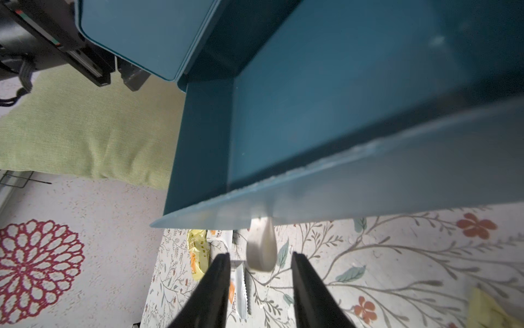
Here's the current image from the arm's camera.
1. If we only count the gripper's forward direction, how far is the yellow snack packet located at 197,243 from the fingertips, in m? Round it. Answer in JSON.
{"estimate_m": 0.17}
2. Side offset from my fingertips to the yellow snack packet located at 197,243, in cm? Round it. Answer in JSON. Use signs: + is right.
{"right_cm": -11}
